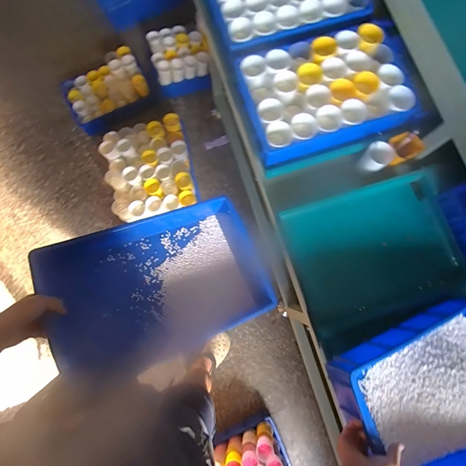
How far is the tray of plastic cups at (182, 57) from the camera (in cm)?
137.1
